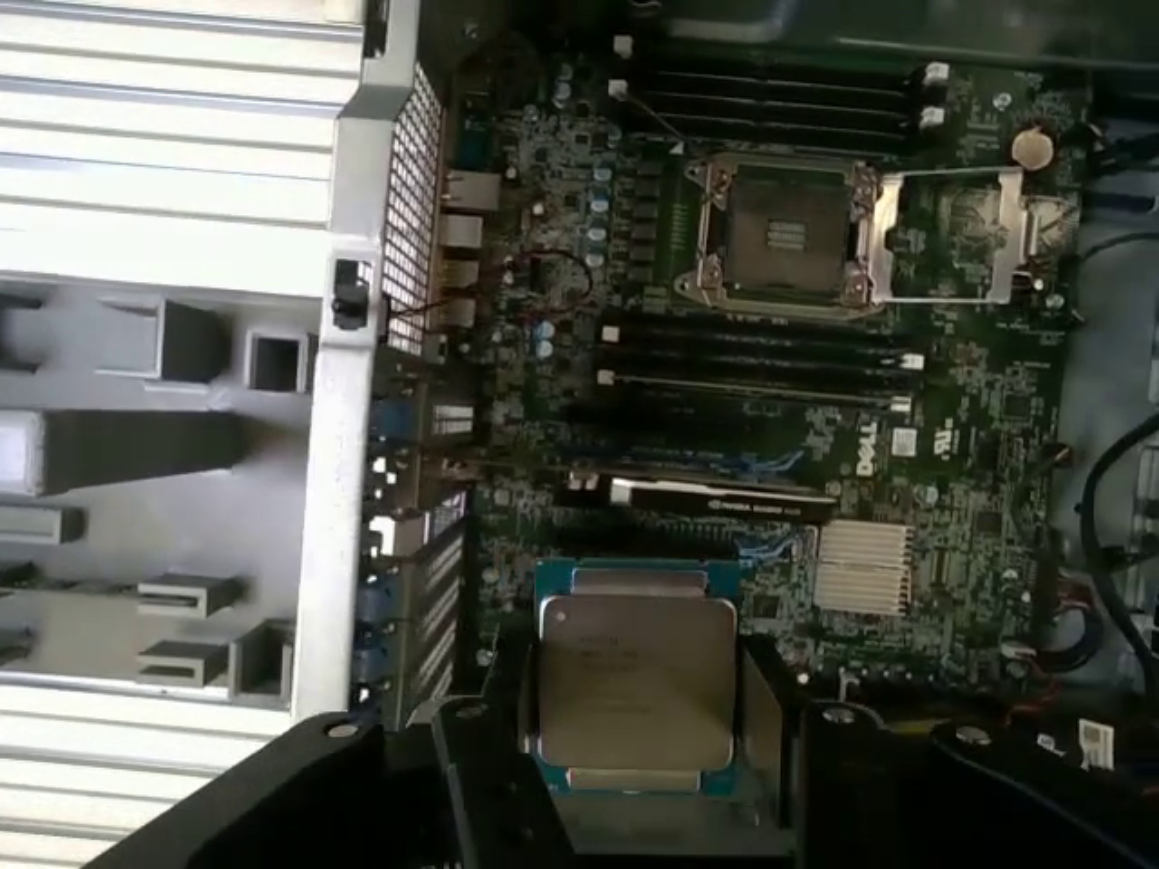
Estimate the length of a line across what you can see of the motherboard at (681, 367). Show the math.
True span ≈ 29.5 cm
Edges: (462, 358), (1059, 383)
Span in the image = √((1059 − 462)² + (383 − 358)²) = 598 px
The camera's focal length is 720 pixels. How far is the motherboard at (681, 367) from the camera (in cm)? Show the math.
Distance from the camera = focal length × true span / span in the image = 720 × 29.5 / 598 = 35.5 cm
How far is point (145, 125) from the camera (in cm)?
37.6
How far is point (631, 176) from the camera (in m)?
0.349
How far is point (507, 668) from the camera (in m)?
0.140
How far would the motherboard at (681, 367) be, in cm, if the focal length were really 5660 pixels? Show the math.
Distance from the camera = focal length × true span / span in the image = 5660 × 29.5 / 598 = 279.2 cm
